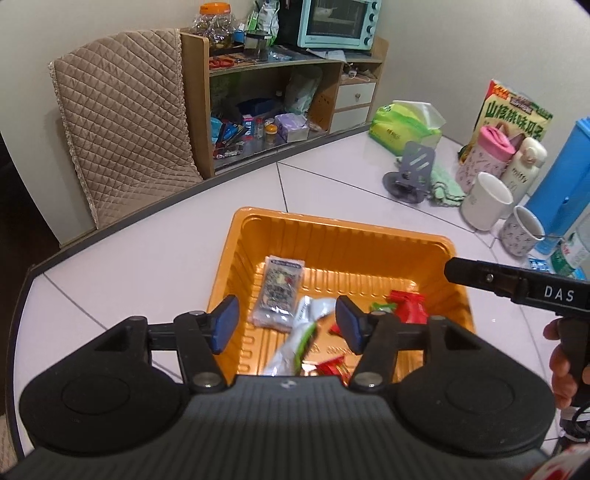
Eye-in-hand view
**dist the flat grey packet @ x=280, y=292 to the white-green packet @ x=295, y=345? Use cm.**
6.4 centimetres

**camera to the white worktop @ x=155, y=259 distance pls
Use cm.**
32.7 centimetres

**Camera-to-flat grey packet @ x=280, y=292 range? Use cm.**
29.0 centimetres

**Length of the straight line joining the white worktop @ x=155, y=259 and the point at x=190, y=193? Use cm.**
13.4 centimetres

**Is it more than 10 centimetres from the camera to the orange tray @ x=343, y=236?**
Yes

